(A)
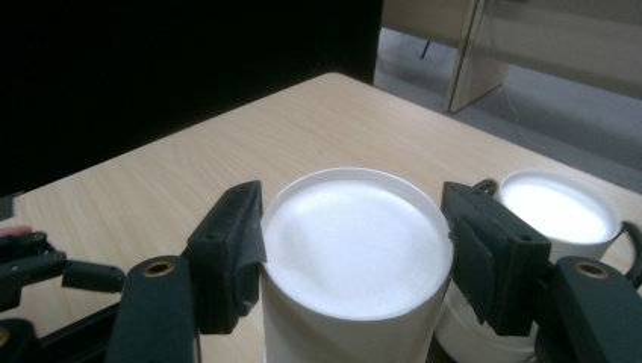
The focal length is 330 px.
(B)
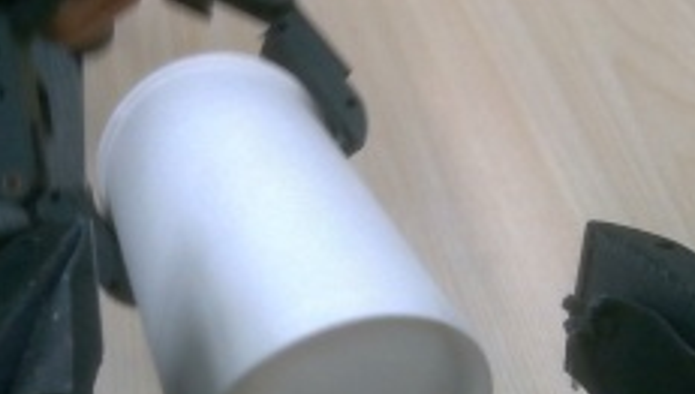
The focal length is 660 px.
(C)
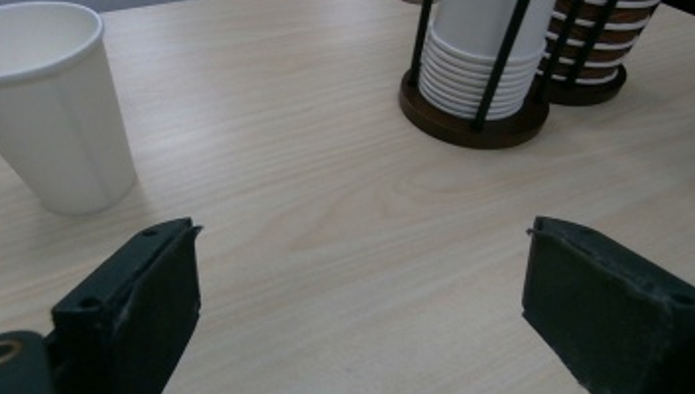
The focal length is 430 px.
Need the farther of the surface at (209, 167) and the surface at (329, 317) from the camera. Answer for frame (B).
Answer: The surface at (209, 167)
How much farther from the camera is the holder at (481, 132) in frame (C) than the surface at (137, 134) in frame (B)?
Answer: 5.3 inches
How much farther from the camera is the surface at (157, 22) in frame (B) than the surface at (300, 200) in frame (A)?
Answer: 8.6 inches
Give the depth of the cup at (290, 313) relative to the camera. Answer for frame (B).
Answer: 4.1 inches
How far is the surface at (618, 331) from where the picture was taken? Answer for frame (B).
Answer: 3.5 inches
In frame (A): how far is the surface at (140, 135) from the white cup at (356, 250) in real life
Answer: 39.5 inches
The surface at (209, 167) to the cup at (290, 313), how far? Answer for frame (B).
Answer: 1.7 inches
